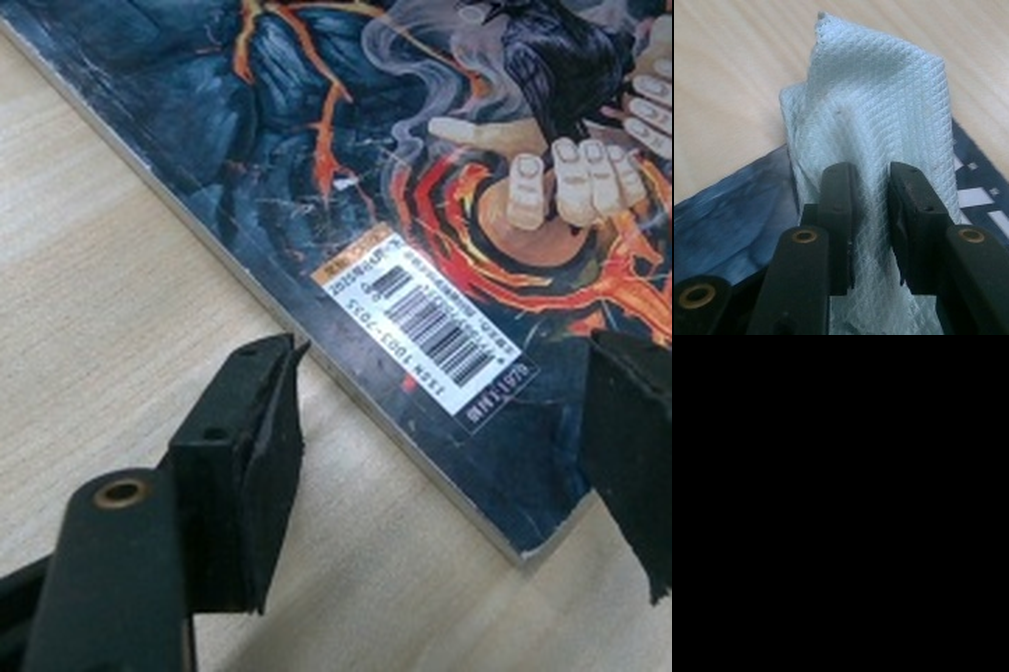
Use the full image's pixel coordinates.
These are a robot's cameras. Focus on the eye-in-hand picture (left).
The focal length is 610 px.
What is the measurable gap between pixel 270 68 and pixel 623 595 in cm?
14.2

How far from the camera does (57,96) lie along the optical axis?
16.3 centimetres

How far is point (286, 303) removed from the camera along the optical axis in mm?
124

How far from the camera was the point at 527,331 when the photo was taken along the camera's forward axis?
0.121 m

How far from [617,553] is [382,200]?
87mm

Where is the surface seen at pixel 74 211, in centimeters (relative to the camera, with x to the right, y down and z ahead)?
(-6.0, -2.9, 14.5)

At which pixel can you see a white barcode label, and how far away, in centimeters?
(438,334), 12.0 centimeters

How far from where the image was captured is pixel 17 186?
5.85 inches

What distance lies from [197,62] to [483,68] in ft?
0.240

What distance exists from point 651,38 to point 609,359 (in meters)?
0.128

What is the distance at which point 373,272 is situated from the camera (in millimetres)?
127

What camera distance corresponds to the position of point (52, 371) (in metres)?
0.126

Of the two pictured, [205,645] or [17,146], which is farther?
[17,146]

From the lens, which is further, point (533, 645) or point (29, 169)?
point (29, 169)

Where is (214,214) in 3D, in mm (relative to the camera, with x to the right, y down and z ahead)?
(-26, -26, 134)

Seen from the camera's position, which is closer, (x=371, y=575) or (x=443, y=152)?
(x=371, y=575)

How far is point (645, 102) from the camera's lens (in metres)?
0.152

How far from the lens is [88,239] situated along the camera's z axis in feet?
0.465
